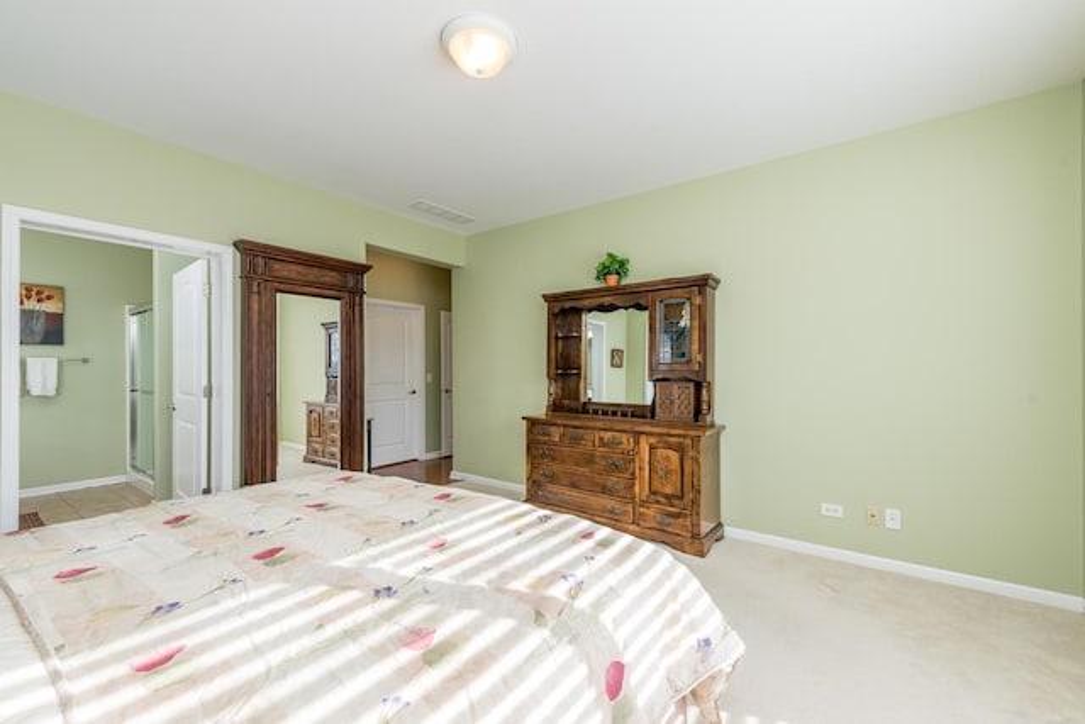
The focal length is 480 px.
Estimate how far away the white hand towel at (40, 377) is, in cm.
434.0
